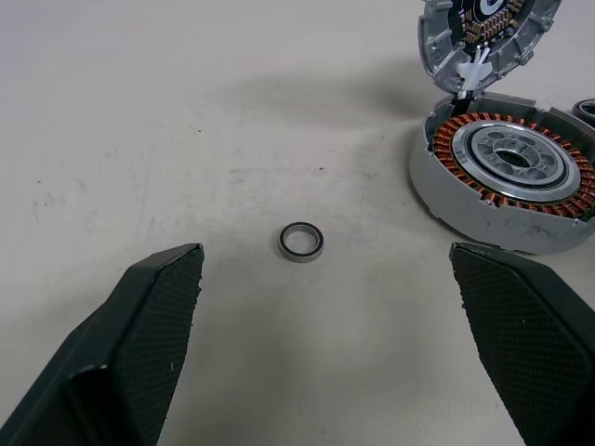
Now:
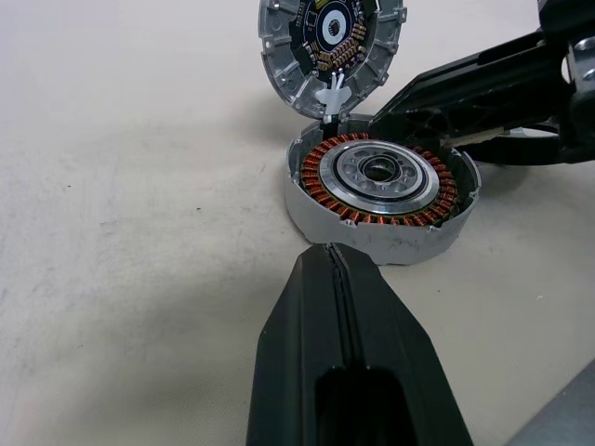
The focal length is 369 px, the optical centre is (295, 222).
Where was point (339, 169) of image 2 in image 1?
[474, 148]
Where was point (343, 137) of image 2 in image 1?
[474, 116]
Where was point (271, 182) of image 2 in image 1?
[392, 152]
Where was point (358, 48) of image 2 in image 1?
[510, 22]
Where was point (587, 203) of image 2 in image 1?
out of view
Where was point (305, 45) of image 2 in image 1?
[460, 14]
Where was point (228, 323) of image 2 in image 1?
[354, 281]
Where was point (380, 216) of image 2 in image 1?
[517, 201]
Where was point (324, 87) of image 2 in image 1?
[468, 61]
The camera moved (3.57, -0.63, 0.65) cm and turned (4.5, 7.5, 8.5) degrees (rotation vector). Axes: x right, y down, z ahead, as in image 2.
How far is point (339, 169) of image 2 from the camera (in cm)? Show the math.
In image 1: (474, 148)
Lens distortion: small
With the camera's turn undone = (474, 148) rotated by (-4.5, -7.5, -8.5) degrees = (406, 160)
Parallax in x = 406 - 339 = 67 px
Pixels from centre = 406 - 295 = 111 px
Depth = (focal length * move right - pixels from centre * move ahead) / parallax = (369 * 3.57 - 111 * 0.65) / 67 = (1317.33 - 72.15) / 67 = 1245.18 / 67 = 18.6 cm
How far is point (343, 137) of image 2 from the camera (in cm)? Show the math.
In image 1: (474, 116)
Lens distortion: small
With the camera's turn undone = (474, 116) rotated by (-4.5, -7.5, -8.5) degrees = (401, 131)
Parallax in x = 401 - 343 = 58 px
Pixels from centre = 401 - 295 = 106 px
Depth = (focal length * move right - pixels from centre * move ahead) / parallax = (369 * 3.57 - 106 * 0.65) / 58 = (1317.33 - 68.9) / 58 = 1248.43 / 58 = 21.5 cm
